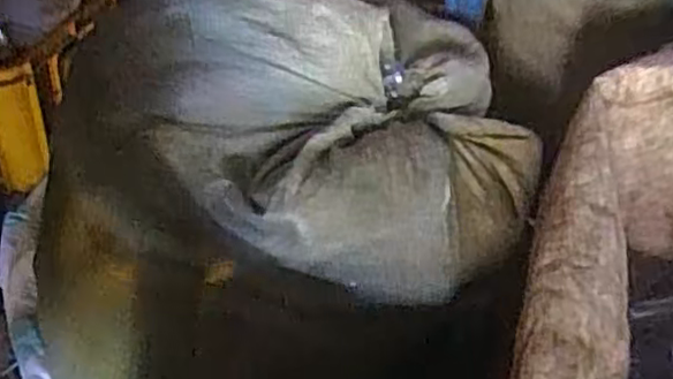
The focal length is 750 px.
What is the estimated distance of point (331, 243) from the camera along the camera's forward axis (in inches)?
30.97

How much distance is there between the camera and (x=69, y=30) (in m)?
1.29

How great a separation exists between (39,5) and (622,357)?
112.7 centimetres

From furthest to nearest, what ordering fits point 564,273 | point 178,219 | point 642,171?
point 642,171 → point 178,219 → point 564,273

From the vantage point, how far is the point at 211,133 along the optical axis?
2.928 feet

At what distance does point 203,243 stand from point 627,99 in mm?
484

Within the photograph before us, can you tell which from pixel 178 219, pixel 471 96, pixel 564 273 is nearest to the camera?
pixel 564 273

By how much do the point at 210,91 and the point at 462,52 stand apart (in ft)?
1.39

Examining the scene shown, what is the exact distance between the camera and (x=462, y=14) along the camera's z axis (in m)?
1.24

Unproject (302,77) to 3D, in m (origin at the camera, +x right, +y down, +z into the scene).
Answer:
(-0.042, -0.136, 0.917)

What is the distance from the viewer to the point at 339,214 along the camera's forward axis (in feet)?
2.58

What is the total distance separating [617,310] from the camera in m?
0.66

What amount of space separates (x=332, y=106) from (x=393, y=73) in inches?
4.15

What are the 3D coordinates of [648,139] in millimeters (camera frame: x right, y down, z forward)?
(361, -57, 916)

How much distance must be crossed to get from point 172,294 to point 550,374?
458mm

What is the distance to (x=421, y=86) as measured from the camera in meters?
1.02

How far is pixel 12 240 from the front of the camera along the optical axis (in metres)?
1.22

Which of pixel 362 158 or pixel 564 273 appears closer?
pixel 564 273

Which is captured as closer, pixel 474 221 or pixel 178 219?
pixel 178 219

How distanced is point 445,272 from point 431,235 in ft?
0.26

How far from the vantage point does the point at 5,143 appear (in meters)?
1.25

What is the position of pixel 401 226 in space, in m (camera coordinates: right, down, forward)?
(0.072, 0.041, 0.850)
